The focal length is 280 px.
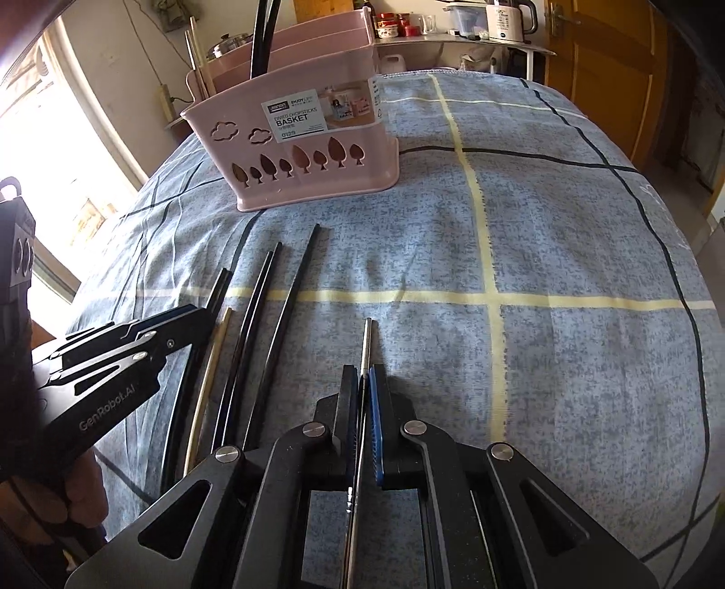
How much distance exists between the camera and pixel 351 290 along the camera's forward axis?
0.15 meters

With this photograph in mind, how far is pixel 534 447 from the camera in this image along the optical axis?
0.09m

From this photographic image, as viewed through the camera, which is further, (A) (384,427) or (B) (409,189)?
(B) (409,189)

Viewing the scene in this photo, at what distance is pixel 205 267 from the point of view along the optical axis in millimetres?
194

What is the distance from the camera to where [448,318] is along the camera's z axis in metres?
0.13

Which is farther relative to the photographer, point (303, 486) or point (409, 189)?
point (409, 189)

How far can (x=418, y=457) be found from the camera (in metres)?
0.07

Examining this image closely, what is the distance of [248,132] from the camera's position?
0.526ft

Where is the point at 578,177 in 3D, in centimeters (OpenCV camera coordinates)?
(18.4, -10.7, 16.3)

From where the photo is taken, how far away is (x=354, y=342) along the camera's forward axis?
0.14 meters

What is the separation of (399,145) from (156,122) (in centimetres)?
152.5

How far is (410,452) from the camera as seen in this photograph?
7.2cm

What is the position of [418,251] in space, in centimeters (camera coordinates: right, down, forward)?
(3.3, -3.0, 15.6)

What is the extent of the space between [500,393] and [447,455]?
2.23 inches

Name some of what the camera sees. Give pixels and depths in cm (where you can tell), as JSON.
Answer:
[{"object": "silver metal chopstick", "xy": [365, 345], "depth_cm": 13.4}, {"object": "kettle", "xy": [507, 18]}, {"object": "wooden door", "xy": [603, 68]}]

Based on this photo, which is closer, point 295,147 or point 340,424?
point 340,424

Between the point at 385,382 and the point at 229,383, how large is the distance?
0.296ft

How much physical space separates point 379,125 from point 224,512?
0.21m
